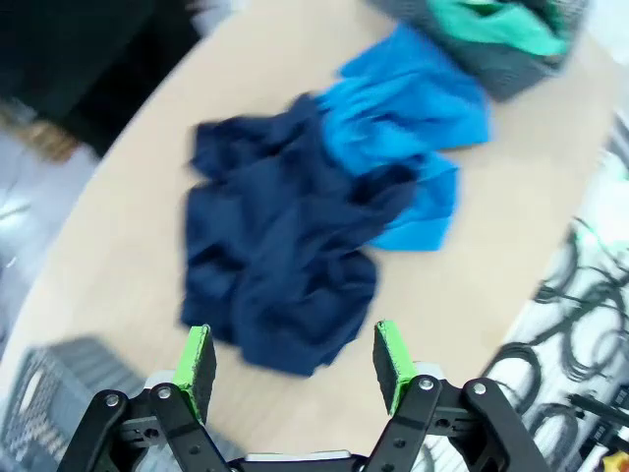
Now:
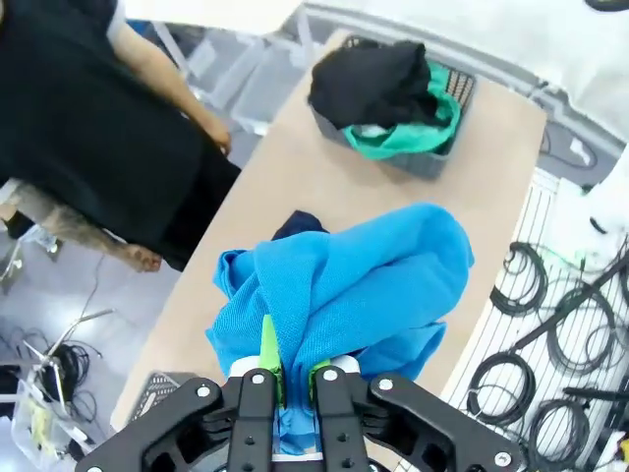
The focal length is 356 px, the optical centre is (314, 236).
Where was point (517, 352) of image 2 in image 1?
[532, 347]
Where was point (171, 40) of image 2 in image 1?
out of view
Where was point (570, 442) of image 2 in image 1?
[554, 453]
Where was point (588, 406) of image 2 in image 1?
[582, 415]
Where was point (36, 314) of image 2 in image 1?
out of view
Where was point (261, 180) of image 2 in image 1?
[246, 40]
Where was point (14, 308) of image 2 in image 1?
out of view
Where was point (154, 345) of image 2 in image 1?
[47, 284]
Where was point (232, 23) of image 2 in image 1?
out of view
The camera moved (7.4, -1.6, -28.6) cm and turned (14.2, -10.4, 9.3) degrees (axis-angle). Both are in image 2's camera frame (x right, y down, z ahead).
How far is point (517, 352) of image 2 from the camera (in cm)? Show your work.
Same point in image 1: (532, 347)
Lens distortion: too large to triangulate
Estimated depth ~ 71.6 cm
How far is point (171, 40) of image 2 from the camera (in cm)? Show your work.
Same point in image 1: out of view, so can't triangulate
Estimated depth ~ 174.1 cm
